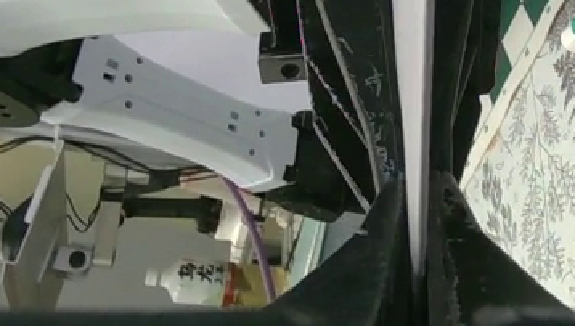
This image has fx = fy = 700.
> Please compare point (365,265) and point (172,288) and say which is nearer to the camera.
point (365,265)
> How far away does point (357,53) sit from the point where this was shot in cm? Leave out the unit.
16.8
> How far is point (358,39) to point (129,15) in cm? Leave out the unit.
23.3
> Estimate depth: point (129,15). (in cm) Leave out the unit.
37.4
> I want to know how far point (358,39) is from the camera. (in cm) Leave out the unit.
16.8
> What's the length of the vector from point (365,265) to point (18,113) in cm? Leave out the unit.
42.3
